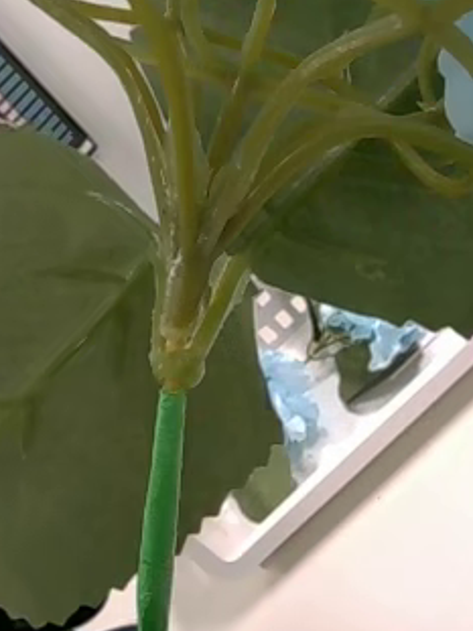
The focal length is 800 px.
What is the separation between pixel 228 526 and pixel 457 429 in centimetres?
22.8

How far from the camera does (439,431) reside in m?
0.70

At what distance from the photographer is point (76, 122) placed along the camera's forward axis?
2143 millimetres

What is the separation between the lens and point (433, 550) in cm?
62.0

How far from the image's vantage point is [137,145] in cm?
227.3

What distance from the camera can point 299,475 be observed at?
0.75 m

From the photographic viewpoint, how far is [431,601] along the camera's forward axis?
591 millimetres

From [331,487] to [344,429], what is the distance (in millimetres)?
78

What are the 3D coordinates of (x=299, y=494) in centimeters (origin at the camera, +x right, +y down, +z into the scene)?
(5.2, 15.1, 69.3)

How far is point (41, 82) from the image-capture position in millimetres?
2087

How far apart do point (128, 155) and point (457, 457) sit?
1.77 metres

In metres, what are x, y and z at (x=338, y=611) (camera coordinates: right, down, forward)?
(0.077, 0.230, 0.636)

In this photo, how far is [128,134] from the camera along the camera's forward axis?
7.403 feet

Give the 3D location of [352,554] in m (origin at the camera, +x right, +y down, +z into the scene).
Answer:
(0.092, 0.194, 0.666)

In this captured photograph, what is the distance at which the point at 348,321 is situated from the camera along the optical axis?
0.77m
